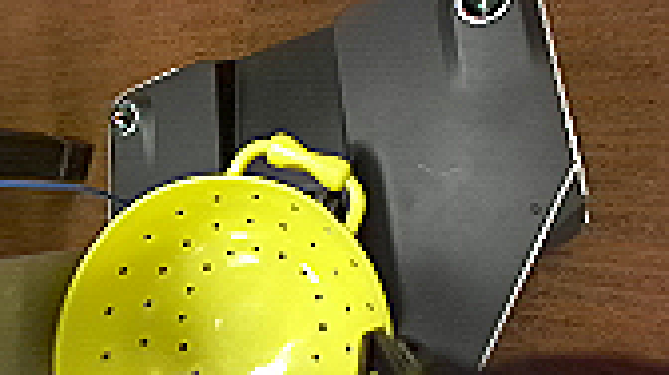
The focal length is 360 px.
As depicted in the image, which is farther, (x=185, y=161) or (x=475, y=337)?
(x=185, y=161)

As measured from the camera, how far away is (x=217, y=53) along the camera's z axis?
0.77m

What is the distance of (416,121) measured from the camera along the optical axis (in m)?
0.40

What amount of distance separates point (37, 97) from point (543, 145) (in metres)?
1.20

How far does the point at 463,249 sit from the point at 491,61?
0.20m

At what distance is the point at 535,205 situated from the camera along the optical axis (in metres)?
0.35

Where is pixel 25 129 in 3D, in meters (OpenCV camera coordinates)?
(-0.883, -0.166, 1.030)

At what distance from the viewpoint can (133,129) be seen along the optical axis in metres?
0.57

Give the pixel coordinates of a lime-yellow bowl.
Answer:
(224, 285)

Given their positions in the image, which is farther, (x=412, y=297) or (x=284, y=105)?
(x=284, y=105)

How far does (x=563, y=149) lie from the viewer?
1.138 feet

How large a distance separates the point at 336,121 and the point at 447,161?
0.16m

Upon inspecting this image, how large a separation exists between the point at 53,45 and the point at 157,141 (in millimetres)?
669

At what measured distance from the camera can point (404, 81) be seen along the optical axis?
0.41m

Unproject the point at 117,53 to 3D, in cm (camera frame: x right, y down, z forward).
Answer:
(-54.8, -33.9, 91.1)

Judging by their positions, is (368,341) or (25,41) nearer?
(368,341)

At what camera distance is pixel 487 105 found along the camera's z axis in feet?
1.25

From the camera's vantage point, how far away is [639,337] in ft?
1.59
